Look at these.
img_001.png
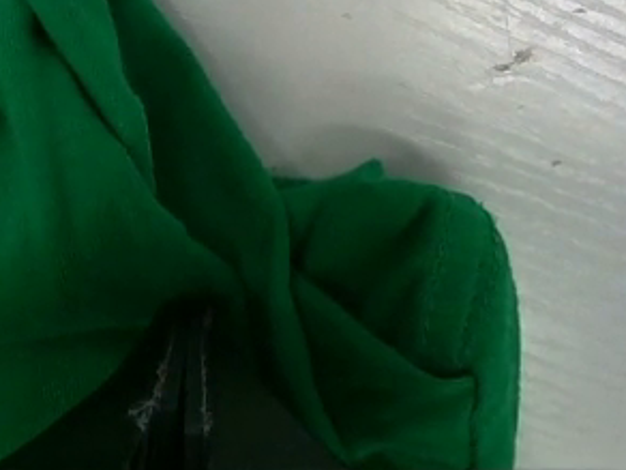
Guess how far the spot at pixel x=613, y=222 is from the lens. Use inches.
approximately 6.0 in
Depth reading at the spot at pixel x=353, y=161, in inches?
approximately 5.9 in
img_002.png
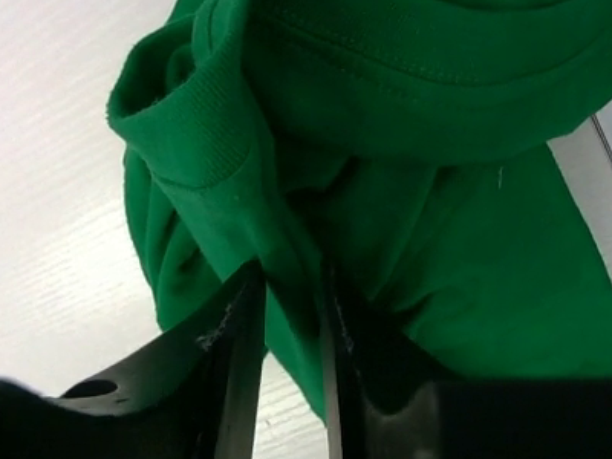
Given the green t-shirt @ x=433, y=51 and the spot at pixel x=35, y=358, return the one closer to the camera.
the green t-shirt @ x=433, y=51
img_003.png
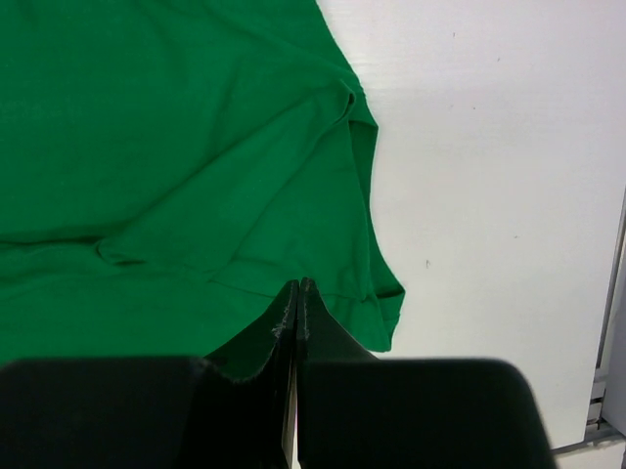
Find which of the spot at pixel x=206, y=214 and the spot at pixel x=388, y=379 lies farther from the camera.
the spot at pixel x=206, y=214
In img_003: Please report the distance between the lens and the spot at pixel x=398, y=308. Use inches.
approximately 12.4 in
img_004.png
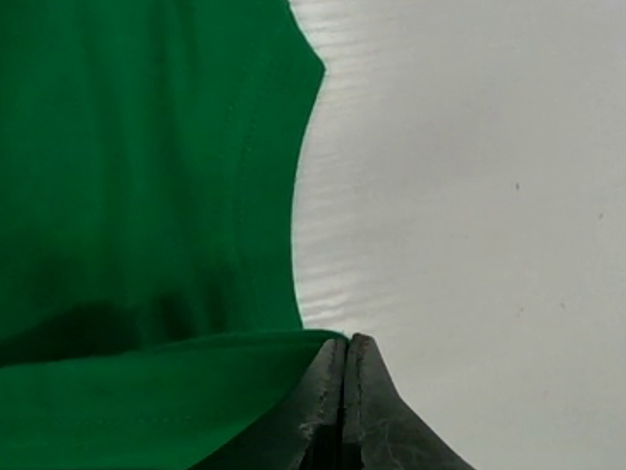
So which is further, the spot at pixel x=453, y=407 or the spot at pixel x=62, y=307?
the spot at pixel x=453, y=407
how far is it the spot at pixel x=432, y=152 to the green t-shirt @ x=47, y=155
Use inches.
approximately 4.8 in
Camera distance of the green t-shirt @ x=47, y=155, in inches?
approximately 7.8 in
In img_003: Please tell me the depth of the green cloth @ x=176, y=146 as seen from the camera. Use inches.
approximately 9.8 in
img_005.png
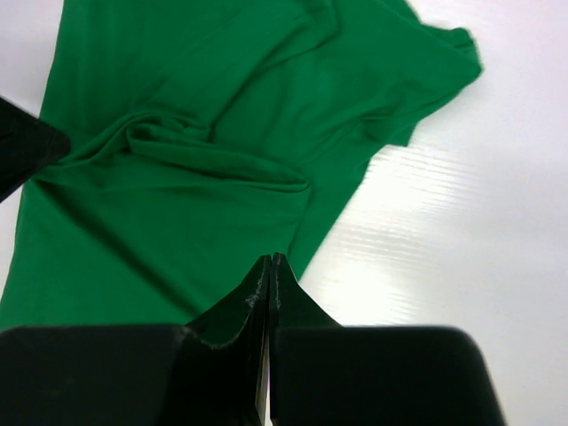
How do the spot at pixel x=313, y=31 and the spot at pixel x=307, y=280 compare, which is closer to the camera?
the spot at pixel x=313, y=31
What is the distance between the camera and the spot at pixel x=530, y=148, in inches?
approximately 9.7 in
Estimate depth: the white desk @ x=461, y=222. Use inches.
approximately 10.2 in
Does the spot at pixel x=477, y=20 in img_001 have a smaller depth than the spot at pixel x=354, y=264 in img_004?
yes
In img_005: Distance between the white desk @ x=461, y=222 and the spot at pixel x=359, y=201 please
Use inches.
approximately 3.0 in
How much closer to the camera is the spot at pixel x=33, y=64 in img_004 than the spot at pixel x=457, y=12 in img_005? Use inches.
1.7 in
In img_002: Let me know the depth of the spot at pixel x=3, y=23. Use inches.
approximately 10.0 in
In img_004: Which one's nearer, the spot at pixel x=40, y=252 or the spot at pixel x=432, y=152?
the spot at pixel x=40, y=252
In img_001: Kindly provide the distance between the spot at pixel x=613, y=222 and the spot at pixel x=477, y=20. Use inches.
approximately 1.7 in
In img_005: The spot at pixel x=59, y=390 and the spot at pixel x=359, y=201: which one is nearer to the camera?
the spot at pixel x=59, y=390
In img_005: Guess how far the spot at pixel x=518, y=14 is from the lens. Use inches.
approximately 9.2 in
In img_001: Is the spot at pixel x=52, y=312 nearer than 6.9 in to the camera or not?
yes
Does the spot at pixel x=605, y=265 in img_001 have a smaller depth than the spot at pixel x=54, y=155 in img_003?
yes
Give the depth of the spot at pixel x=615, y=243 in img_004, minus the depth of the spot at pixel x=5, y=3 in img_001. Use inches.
5.7 in
